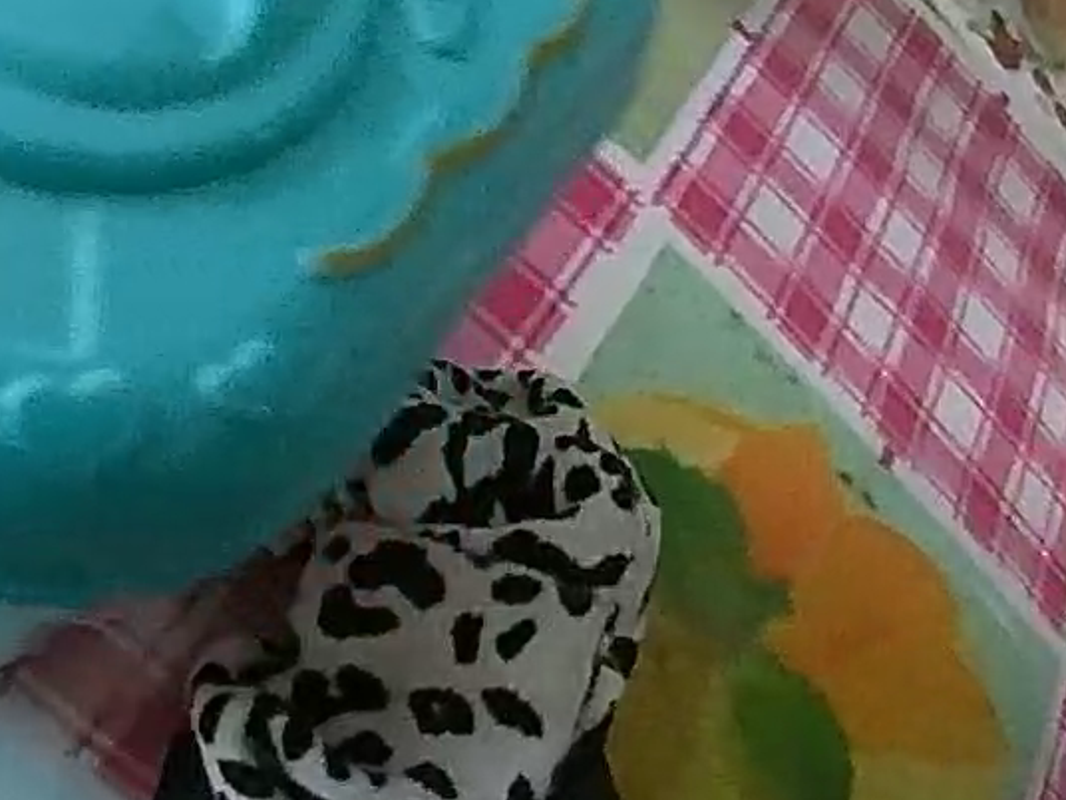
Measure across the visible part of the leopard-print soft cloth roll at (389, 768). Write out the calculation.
Actual size: about 3.1 cm
Endpoints: (196, 739), (556, 794)
Apparent size = sqrt((556 - 196)^2 + (794 - 739)^2) = 364 px
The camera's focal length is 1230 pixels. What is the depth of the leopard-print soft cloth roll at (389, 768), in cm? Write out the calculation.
Distance = focal length * actual size / apparent size = 1230 * 3.1 / 364 = 10.5 cm
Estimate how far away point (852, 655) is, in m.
0.18
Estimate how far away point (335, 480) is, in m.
0.07
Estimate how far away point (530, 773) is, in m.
0.10
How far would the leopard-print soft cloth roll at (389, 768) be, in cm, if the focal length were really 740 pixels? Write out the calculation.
Distance = focal length * actual size / apparent size = 740 * 3.1 / 364 = 6.3 cm
